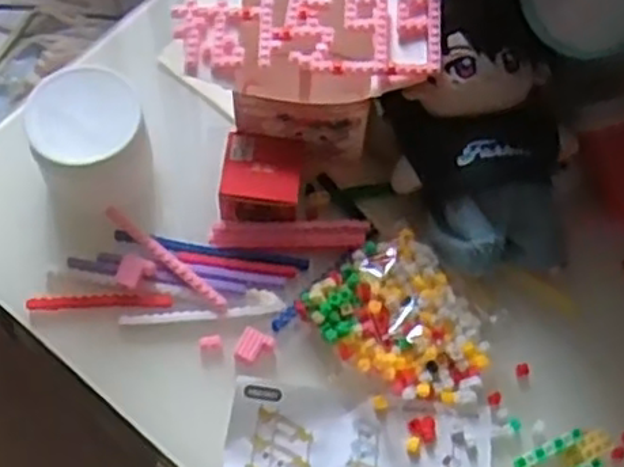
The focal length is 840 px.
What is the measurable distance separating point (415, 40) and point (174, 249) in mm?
212

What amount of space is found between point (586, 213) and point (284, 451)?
268mm

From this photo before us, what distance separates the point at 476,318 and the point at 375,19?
0.206m

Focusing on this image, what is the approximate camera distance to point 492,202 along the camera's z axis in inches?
21.81

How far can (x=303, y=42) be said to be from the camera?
53.5cm

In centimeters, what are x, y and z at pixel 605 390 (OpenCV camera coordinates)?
(19.7, 10.5, 56.6)

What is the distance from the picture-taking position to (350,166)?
60.0 cm

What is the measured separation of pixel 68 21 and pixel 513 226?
493 millimetres

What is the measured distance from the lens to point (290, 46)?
0.535 metres

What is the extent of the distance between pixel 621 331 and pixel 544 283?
0.062 m

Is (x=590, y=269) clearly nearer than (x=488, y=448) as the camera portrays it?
No

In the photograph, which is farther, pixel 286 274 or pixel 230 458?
pixel 286 274

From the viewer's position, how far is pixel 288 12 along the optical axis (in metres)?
0.545

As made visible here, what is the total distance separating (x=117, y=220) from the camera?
1.894 feet

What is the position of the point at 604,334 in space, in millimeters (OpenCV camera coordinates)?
(201, 70, 582)

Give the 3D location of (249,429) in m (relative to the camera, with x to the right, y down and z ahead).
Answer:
(-0.039, 0.122, 0.520)

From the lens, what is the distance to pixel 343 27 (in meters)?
0.541

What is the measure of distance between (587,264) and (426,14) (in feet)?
0.690

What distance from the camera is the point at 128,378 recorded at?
0.545 meters

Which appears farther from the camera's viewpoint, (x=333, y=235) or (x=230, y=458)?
(x=333, y=235)

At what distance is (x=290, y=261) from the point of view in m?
0.579
